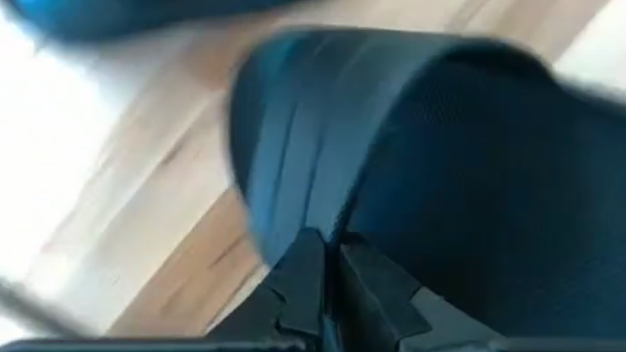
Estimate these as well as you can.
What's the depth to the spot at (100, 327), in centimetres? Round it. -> Its depth is about 25 centimetres.
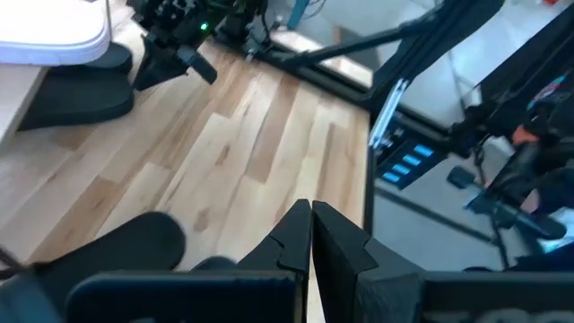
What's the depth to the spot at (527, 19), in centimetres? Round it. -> Its depth is about 314 centimetres.
